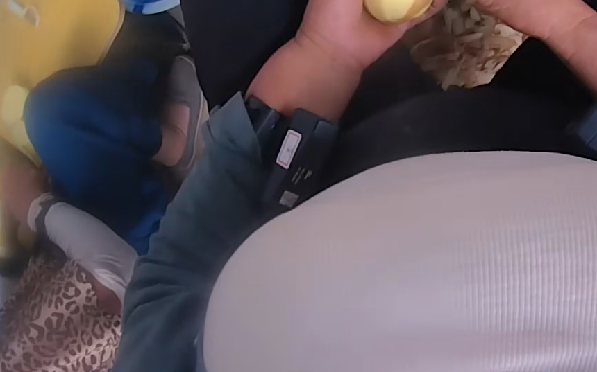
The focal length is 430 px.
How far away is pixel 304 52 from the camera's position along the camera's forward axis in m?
0.306

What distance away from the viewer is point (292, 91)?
30.4cm

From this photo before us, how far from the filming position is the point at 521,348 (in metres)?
0.122

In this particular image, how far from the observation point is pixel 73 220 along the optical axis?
527 millimetres

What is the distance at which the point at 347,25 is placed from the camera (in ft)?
0.977

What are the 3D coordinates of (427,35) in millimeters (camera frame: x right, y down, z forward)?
(189, -240, 616)

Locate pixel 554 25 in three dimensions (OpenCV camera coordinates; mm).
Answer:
(154, -107, 221)

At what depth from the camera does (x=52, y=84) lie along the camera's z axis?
605 millimetres

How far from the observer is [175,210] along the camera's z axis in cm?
31.8

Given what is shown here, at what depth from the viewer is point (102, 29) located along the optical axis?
57.9 cm

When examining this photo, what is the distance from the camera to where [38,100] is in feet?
1.970

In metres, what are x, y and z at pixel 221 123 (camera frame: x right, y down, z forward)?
(-0.057, -0.045, 0.305)
